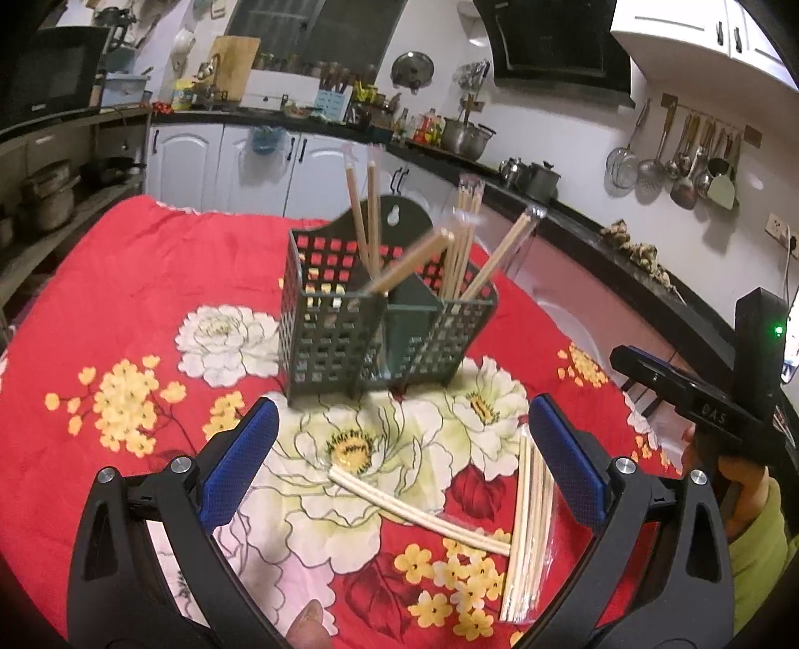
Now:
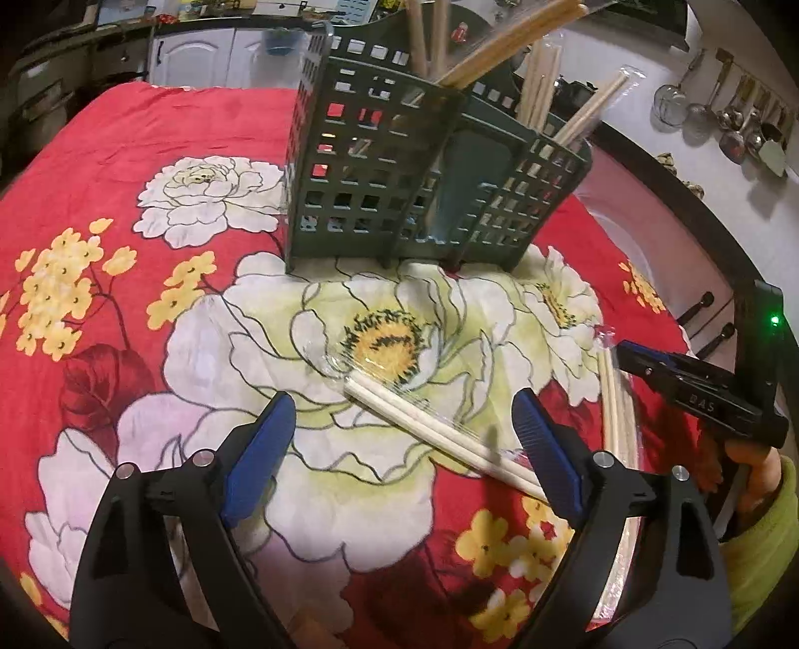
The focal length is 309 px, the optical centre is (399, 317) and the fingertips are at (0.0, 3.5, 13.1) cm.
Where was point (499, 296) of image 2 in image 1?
[431, 411]
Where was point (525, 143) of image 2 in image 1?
[436, 310]
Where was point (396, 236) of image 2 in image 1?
[357, 379]
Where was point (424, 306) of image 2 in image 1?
[375, 425]
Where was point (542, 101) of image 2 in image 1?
[461, 258]
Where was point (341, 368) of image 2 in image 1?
[326, 465]
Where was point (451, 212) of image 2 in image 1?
[395, 356]
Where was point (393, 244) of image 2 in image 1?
[355, 383]
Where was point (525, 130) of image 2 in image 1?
[436, 301]
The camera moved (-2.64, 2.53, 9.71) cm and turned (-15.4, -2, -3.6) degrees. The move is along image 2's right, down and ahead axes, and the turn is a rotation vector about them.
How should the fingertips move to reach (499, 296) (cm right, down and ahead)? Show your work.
Match in image 1: (431, 411)
Lens distortion: small
Corrected for the turn = (431, 411) rotated by (15.4, 2, 3.6) degrees = (437, 327)
Shift in x = 437 - 499 = -62 px
Pixels from centre = 437 - 399 = 38 px
Depth = (focal length * move right - pixels from centre * move ahead) / shift = (309 * (-2.64) - 38 * 9.71) / (-62) = (-815.76 - 368.98) / (-62) = -1184.74 / (-62) = 19.1 cm
Right of the camera ≈ 6.4 cm
Down from the camera ≈ -1.4 cm
Offset = (right, down, depth) - fingertips = (6.4, -1.4, 19.1) - (0.0, 3.5, 13.1) = (6.4, -4.9, 6.0) cm
Would the fingertips close on that exact spot? no
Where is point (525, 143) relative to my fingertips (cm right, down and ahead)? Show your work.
Match in image 1: (436, 310)
Lens distortion: too large to triangulate
Estimated depth ≈ 13.4 cm
Right of the camera ≈ 6.7 cm
Down from the camera ≈ -9.2 cm
Offset = (right, down, depth) - fingertips = (6.7, -9.2, 13.4) - (0.0, 3.5, 13.1) = (6.7, -12.7, 0.3) cm
Would the fingertips close on that exact spot? no
